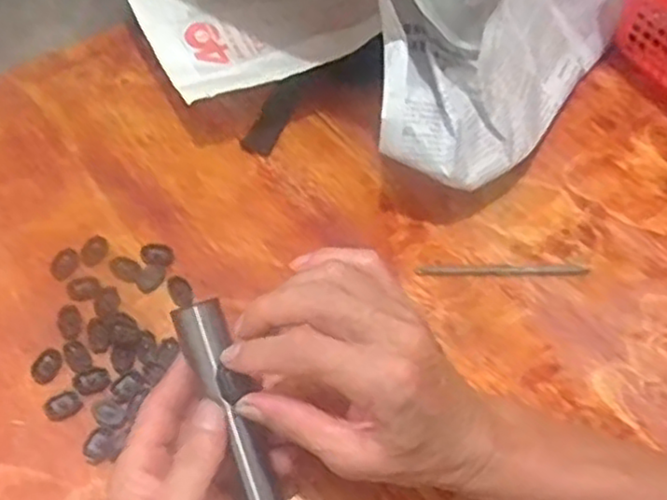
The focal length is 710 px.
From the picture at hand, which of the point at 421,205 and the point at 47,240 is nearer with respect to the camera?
the point at 47,240

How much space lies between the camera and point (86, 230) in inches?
18.84

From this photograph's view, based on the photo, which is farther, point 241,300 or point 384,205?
point 384,205

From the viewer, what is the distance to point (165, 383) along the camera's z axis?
1.154 ft

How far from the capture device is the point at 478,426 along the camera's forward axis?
0.355m

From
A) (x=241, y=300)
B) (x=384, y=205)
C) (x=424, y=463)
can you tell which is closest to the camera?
(x=424, y=463)

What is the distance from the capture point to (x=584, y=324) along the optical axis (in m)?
0.478

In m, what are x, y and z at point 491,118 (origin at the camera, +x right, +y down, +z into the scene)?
(0.105, -0.088, 0.493)

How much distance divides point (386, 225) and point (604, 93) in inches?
9.11

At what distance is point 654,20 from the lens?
0.572 metres

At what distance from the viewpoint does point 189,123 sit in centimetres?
54.6

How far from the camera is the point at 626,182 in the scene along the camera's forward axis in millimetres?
548

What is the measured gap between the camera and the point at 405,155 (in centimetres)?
46.8

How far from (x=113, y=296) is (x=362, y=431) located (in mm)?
204

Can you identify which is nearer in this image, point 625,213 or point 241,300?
point 241,300

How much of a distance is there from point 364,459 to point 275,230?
210 mm

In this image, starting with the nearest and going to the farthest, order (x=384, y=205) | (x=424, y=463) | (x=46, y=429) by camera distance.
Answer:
(x=424, y=463) → (x=46, y=429) → (x=384, y=205)

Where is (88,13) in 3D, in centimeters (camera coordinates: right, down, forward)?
(-20.1, -19.4, 57.3)

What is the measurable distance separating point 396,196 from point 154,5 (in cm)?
23.4

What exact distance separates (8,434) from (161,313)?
116mm

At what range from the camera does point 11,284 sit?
45.1 centimetres

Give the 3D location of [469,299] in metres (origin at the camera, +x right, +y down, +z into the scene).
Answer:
(0.090, 0.034, 0.478)

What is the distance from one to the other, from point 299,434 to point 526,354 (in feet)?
0.622
